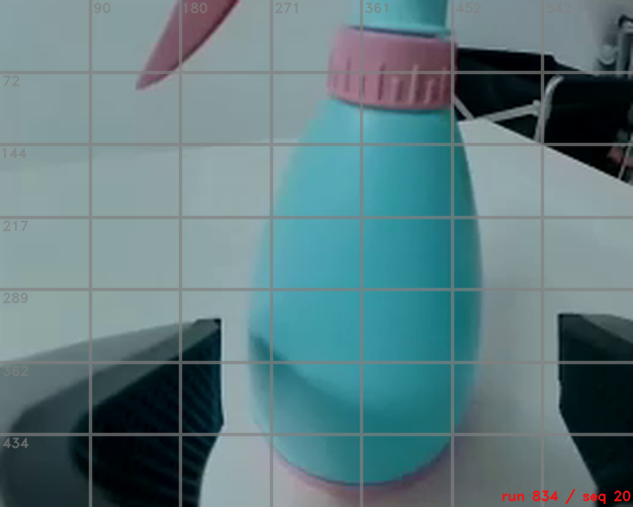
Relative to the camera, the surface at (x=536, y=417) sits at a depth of 140 mm.
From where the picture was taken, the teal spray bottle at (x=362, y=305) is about 75 mm away.
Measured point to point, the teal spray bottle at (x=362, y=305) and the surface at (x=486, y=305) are 149 mm apart.
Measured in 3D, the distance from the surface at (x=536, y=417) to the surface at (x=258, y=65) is 1042 mm.
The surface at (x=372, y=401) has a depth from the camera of 84 mm.
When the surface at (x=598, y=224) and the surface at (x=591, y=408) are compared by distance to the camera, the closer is the surface at (x=591, y=408).
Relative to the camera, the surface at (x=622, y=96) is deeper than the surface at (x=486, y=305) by 680 mm.
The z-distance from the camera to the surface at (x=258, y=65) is 943 mm.
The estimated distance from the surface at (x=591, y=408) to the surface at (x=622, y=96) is 1378 mm.
